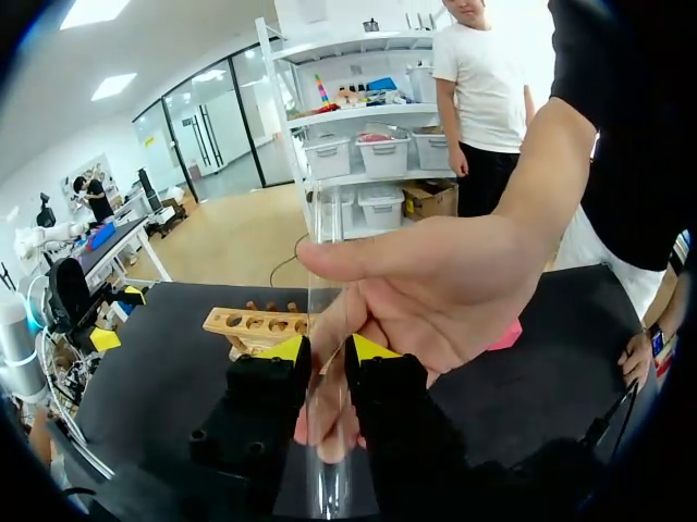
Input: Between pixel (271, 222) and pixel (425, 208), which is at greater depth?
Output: pixel (271, 222)
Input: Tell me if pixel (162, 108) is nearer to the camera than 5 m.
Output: yes
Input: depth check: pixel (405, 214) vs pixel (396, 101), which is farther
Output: pixel (405, 214)
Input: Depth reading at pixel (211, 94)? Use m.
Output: 2.55
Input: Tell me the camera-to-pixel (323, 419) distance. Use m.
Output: 0.08
